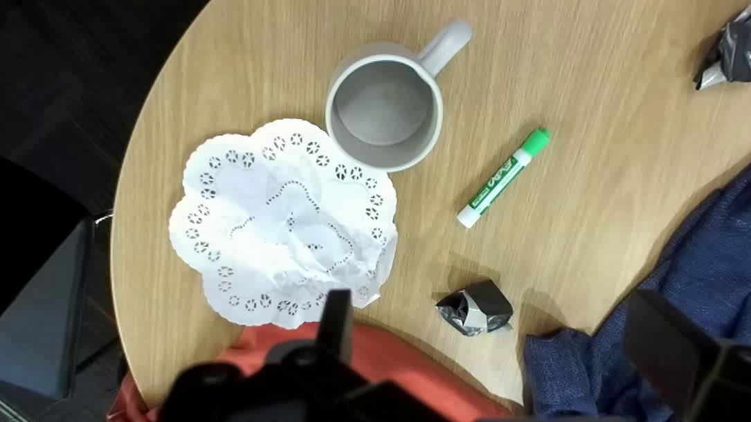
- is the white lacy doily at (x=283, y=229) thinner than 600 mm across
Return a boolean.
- true
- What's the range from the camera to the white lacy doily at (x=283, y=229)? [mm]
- 507 mm
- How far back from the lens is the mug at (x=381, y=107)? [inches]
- 18.3 in
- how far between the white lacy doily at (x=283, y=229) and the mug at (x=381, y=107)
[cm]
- 15.4 cm
